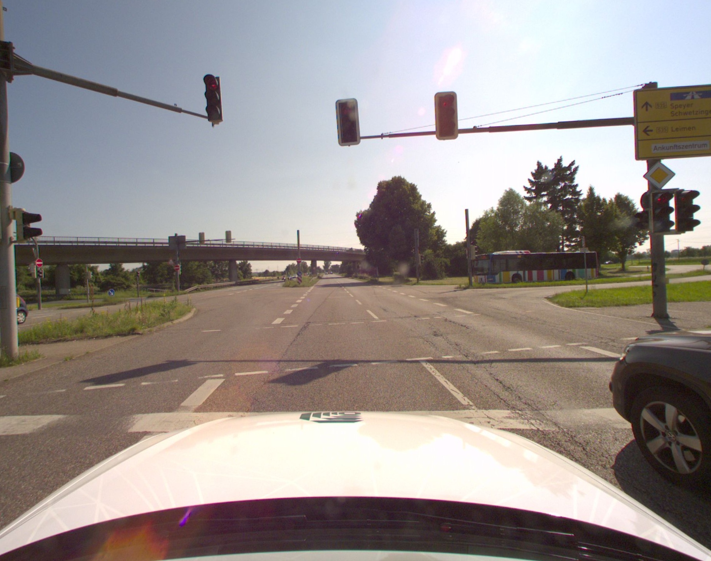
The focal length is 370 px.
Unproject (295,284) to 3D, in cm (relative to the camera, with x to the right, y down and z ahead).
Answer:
(-683, 47, 4169)

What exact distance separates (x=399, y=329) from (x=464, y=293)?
16037 mm

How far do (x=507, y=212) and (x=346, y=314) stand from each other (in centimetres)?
3858

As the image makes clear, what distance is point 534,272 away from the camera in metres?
34.8

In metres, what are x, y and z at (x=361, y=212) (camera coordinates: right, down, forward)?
(0.70, -9.48, 52.86)

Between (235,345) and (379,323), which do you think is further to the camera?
(379,323)

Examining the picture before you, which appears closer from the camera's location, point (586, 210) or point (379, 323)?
point (379, 323)

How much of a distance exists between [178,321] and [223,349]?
17.8 ft

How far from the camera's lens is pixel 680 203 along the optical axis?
11.1 meters

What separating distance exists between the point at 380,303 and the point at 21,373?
1400 cm

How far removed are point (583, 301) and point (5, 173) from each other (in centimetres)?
1891

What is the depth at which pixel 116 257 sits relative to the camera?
51212mm

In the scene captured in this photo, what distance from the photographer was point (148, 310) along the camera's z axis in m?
12.8

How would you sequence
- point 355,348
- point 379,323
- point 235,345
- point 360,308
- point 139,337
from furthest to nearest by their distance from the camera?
point 360,308
point 379,323
point 139,337
point 235,345
point 355,348

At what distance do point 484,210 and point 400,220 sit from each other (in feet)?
35.5

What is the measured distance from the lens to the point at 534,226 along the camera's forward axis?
46.8 metres

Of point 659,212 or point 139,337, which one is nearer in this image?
point 139,337

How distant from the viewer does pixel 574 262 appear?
122 feet

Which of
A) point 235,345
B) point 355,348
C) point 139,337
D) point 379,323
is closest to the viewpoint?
point 355,348

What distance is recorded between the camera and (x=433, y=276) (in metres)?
64.4

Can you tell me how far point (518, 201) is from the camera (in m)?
47.2

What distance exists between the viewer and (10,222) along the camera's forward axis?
6451 mm

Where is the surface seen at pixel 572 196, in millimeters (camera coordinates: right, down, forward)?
(32365, -12537, 58704)
